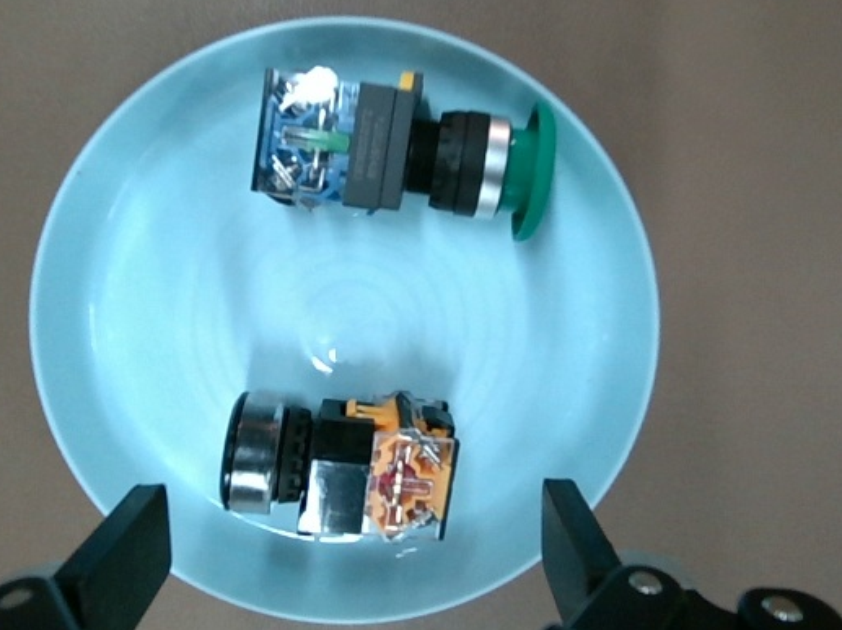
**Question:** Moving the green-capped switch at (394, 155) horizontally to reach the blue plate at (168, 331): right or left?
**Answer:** Left.

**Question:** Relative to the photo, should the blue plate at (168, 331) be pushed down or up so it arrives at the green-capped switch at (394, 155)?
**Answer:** Up.

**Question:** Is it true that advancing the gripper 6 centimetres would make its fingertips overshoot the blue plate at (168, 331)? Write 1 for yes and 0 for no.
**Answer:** 1

